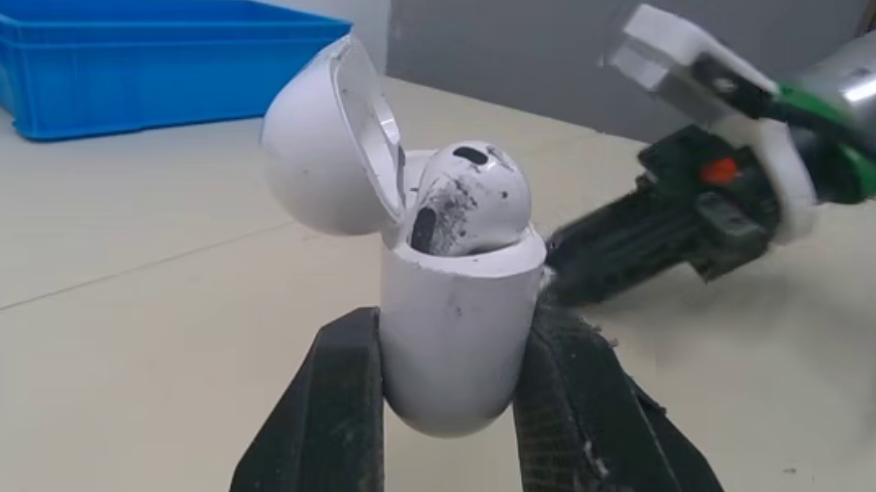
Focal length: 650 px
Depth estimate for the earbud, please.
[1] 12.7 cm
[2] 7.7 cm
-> [2] 7.7 cm
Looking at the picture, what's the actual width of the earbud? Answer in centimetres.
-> 1.4 cm
